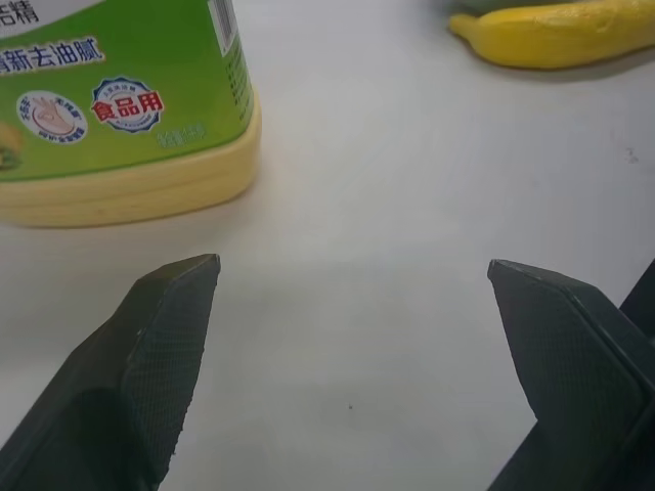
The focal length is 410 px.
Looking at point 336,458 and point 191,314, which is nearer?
point 191,314

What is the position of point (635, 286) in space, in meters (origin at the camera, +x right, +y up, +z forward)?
(0.121, -0.016, 0.157)

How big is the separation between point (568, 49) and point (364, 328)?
0.719 feet

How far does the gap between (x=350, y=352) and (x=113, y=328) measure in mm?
97

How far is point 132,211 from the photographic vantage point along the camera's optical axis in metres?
0.197

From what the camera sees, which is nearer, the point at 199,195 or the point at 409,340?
the point at 409,340

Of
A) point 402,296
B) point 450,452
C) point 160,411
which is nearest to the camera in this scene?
point 160,411

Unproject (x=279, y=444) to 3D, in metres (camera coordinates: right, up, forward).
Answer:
(-0.015, -0.061, 0.124)

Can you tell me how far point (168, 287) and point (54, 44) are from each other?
0.403 ft

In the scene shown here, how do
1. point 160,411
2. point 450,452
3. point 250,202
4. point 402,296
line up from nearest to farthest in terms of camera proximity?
1. point 160,411
2. point 450,452
3. point 402,296
4. point 250,202

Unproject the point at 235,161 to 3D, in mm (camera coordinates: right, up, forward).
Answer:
(-42, 39, 185)

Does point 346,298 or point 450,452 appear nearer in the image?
point 450,452

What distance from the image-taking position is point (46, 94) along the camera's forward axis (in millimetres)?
152

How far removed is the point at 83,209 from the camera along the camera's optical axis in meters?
0.194

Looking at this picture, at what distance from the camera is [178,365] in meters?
0.073

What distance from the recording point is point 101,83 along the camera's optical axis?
15.1cm

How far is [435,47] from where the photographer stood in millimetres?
284

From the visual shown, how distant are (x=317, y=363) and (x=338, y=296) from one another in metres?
0.030

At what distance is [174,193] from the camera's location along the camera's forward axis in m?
0.191

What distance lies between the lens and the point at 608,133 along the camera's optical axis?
8.41 inches

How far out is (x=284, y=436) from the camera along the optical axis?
0.126 m

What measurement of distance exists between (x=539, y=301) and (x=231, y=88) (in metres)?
0.137
